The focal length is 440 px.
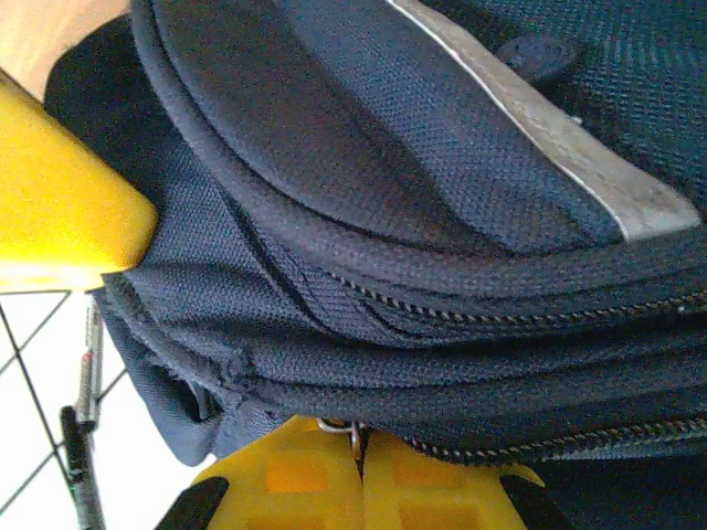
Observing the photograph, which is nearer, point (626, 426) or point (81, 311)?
point (626, 426)

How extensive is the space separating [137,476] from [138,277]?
0.748 ft

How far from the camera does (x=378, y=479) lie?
6.2 cm

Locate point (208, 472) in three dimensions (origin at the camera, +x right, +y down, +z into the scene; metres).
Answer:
(-0.022, 0.031, 0.066)

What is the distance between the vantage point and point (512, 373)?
67 millimetres

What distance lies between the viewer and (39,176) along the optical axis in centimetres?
7.5

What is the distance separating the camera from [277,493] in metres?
0.06

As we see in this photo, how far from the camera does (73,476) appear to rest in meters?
0.28

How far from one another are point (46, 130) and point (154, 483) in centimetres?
24.6

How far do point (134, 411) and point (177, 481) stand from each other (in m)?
0.06

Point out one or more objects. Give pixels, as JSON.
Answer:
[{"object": "small metal ring", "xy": [337, 423]}]

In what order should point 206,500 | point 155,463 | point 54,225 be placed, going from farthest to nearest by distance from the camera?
point 155,463 > point 54,225 > point 206,500

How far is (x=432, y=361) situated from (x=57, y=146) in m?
0.08

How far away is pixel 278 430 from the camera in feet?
0.26

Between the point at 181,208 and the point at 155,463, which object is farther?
the point at 155,463

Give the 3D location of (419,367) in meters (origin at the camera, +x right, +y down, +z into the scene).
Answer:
(0.011, 0.016, 0.070)

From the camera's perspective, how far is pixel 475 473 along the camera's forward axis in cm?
6.4

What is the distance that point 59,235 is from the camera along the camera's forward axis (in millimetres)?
80
